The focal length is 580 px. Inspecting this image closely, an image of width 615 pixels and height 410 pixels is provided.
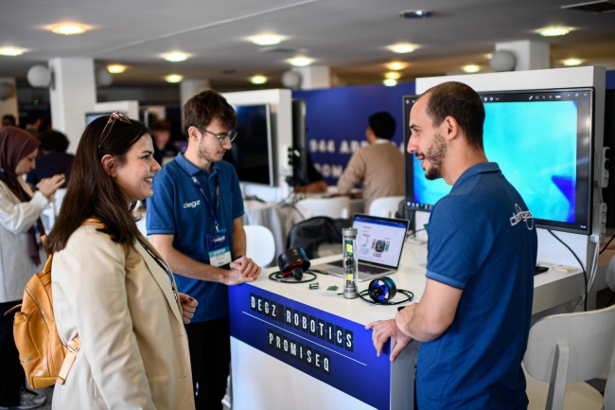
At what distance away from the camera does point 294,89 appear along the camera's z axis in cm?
924

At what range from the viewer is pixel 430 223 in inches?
55.5

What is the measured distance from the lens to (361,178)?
5164 mm

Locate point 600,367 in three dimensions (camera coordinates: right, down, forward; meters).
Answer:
(0.94, 0.52, 1.85)

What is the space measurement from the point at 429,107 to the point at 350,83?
1208 cm

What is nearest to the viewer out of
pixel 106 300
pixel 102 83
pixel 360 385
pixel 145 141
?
pixel 106 300

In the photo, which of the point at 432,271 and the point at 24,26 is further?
the point at 24,26

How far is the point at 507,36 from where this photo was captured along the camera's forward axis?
235 inches

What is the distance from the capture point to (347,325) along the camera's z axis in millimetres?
1845

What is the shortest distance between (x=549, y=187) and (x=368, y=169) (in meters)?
2.66

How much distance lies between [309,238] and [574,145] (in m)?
1.63

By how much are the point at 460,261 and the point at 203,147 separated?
125 cm

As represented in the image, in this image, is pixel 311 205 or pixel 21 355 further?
pixel 311 205

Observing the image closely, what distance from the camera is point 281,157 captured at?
14.8 ft

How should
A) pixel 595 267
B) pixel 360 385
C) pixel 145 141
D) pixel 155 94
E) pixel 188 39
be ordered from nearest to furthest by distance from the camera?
pixel 145 141 → pixel 360 385 → pixel 595 267 → pixel 188 39 → pixel 155 94

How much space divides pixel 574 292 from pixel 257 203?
2581mm

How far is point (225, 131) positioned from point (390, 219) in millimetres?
740

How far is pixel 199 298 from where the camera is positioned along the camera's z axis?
90.5 inches

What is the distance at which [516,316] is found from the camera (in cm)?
143

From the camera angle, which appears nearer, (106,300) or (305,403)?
(106,300)

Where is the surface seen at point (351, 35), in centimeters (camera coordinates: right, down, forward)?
(43, -167, 568)

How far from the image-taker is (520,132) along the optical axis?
2492mm

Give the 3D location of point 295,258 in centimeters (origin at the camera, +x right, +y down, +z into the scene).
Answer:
(-5, 21, 225)
